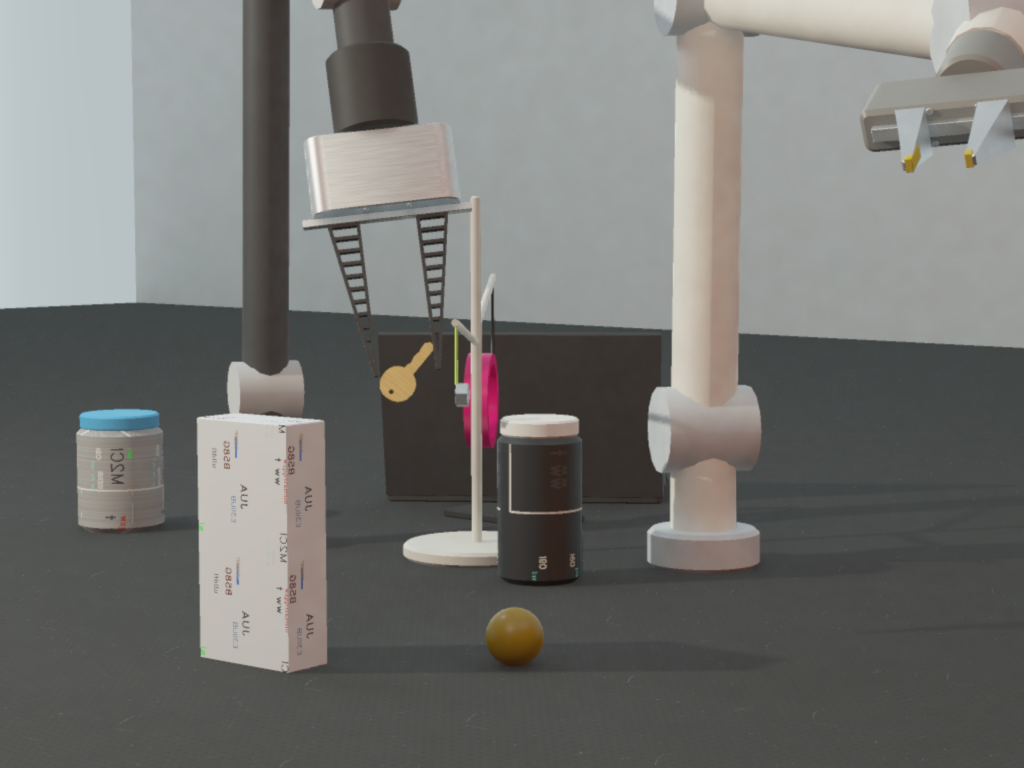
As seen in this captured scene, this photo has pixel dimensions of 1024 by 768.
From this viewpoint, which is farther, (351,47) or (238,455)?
(351,47)

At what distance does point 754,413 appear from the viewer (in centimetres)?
201.8

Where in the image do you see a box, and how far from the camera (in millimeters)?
(262, 541), 1602 millimeters

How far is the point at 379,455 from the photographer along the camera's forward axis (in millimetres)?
2933

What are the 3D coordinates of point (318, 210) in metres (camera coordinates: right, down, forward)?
(-0.149, -0.134, 1.700)

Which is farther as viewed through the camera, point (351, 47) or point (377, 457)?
point (377, 457)

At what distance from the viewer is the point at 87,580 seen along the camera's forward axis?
1.985 m

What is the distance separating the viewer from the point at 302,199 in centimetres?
660.6

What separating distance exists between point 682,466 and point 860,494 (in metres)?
0.573

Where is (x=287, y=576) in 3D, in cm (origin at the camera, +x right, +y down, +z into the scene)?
(-16.2, 13.8, 158.8)

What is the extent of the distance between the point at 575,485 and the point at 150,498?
21.03 inches

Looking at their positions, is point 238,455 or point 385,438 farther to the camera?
point 385,438

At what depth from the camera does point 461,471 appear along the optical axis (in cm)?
247.1

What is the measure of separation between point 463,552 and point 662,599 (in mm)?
240

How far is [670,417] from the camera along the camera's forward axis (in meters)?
2.002

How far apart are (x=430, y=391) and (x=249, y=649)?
85.0cm

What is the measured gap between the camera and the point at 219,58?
6834 mm

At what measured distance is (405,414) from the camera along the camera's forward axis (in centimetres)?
245.3

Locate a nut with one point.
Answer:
[462, 395]
